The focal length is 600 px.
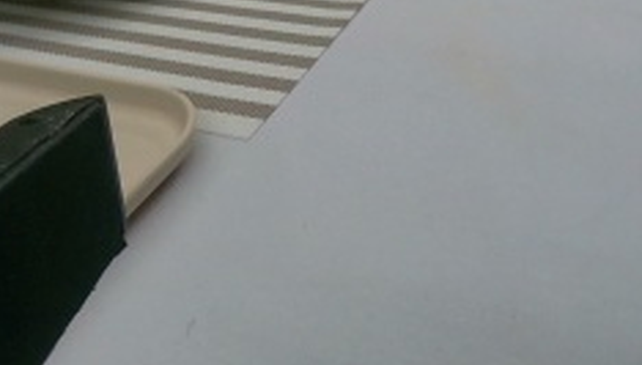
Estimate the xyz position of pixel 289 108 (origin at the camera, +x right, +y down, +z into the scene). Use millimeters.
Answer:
(-14, -33, 267)

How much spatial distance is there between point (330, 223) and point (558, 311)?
79mm

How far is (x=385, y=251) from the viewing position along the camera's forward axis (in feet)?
0.64

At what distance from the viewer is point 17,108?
0.28 m

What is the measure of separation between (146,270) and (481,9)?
0.762 ft

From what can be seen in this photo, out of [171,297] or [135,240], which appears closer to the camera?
[171,297]

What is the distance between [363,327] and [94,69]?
20.7cm

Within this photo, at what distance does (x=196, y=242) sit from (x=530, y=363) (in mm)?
113

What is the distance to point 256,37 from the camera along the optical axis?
322 mm

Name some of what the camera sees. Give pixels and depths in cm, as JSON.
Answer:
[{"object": "pale blue tablecloth", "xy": [533, 209], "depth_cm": 20.3}]

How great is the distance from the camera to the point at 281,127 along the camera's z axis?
25.6cm

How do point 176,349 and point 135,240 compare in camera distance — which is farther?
point 135,240

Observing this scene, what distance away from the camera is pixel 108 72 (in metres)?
0.30

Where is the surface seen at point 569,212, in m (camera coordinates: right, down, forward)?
(0.086, 0.010, 0.200)

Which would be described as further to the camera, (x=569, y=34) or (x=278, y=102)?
(x=569, y=34)

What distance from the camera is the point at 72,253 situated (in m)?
0.08

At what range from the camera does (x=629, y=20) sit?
30.4cm

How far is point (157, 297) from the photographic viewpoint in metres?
0.19
